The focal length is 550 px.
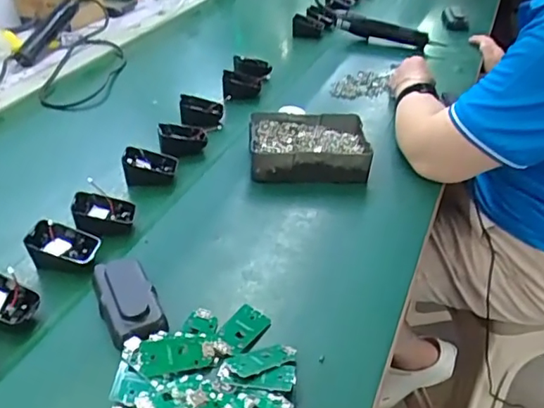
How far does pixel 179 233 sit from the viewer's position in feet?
2.09

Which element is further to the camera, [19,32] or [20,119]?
[19,32]

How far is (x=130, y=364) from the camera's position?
0.47 meters

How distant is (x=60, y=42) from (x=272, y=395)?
3.120ft

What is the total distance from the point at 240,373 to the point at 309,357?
0.07 m

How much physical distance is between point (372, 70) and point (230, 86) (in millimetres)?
288

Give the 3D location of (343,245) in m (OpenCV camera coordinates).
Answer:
(0.083, 0.049, 0.638)

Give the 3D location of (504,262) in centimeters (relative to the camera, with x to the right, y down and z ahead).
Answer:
(35.0, 8.7, 81.2)

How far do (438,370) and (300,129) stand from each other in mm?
637

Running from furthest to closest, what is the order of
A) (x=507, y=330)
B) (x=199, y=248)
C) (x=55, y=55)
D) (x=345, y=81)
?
(x=55, y=55), (x=345, y=81), (x=507, y=330), (x=199, y=248)

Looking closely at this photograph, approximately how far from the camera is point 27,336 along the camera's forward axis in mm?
530

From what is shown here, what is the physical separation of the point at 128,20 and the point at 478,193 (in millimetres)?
1148

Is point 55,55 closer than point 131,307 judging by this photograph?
No

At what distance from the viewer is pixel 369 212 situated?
698mm

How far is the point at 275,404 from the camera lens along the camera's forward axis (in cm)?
43.0

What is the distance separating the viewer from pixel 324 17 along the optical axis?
4.135 feet

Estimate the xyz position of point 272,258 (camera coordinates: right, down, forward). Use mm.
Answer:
(1, 61, 609)

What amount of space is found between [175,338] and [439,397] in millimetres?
850

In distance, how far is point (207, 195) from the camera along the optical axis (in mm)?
714

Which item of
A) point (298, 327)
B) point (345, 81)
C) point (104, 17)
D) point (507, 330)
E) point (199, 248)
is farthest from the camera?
point (104, 17)

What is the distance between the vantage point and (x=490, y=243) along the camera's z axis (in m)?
0.81

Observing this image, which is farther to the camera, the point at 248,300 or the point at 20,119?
the point at 20,119

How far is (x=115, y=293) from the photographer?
51.5 centimetres
